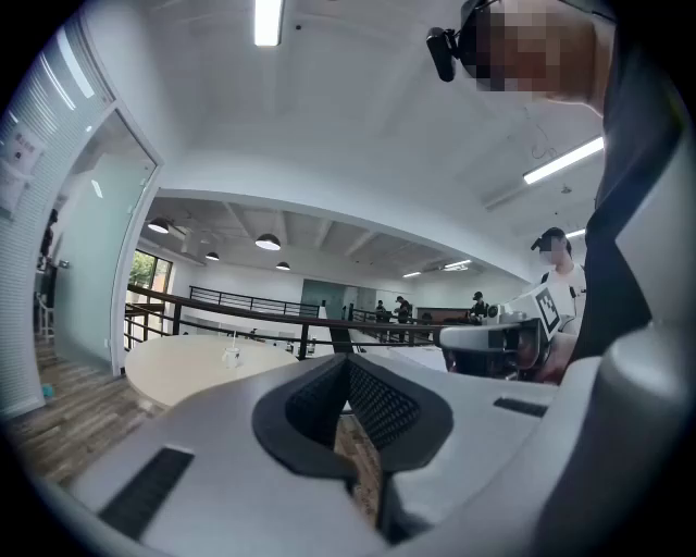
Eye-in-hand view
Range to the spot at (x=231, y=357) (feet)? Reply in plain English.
The camera is 2.3 ft from the spot at (x=231, y=357).
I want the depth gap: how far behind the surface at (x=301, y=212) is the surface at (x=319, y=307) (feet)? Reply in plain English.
Approximately 17.6 ft.
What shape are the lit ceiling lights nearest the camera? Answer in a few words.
Long, straight bars
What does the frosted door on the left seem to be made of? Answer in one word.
Glass
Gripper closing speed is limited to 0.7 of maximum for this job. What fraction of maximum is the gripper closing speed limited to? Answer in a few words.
0.7 of maximum
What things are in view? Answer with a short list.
Table, railing, door, lamps, people, gripper
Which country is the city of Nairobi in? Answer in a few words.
Kenya
